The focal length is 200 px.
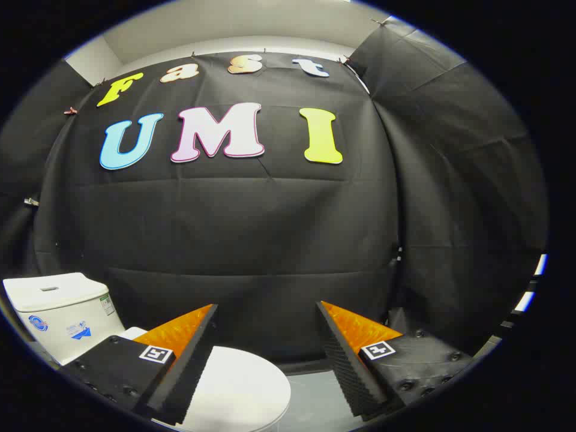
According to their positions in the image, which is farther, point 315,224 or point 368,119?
point 368,119

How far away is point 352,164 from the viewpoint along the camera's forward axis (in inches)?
29.79

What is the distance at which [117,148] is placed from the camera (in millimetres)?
582

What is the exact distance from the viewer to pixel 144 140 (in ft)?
2.039

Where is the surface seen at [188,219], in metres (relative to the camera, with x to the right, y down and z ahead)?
(-0.342, 0.011, 0.619)

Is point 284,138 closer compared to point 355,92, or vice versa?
point 284,138

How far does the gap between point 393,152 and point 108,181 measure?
1246 millimetres

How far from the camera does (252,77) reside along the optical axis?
0.750m

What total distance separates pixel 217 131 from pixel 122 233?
598mm

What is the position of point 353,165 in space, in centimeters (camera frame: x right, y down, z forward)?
(27.3, -23.6, 75.7)

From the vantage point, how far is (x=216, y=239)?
0.625 m

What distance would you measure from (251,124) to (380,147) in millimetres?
562

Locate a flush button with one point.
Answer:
(50,289)

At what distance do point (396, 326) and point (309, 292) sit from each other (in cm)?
47.4

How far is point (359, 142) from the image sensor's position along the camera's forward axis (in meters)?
0.772

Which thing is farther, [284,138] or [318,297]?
[284,138]

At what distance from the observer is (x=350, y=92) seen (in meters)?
0.818

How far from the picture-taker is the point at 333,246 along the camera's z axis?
2.258 ft
